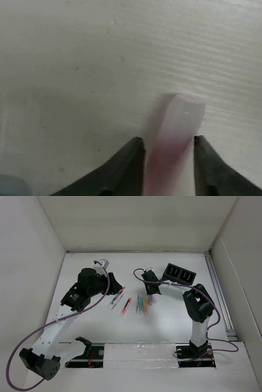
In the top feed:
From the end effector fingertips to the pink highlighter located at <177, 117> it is 1.5 cm.
